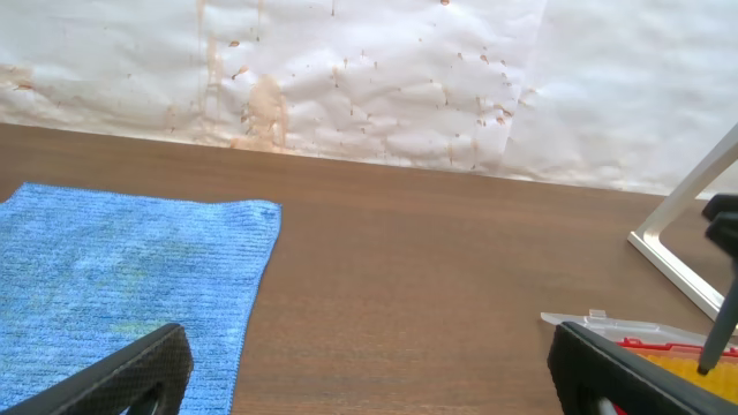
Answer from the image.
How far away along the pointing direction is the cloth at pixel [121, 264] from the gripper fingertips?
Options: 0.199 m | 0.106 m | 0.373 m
0.199 m
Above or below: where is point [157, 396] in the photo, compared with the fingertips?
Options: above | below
below
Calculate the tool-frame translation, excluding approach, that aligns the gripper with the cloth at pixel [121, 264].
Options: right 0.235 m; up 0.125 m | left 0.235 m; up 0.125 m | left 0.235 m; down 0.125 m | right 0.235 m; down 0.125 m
left 0.235 m; down 0.125 m
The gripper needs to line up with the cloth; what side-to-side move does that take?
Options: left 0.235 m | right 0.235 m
left 0.235 m
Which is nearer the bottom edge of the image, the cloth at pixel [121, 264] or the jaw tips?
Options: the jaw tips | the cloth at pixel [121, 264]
the jaw tips
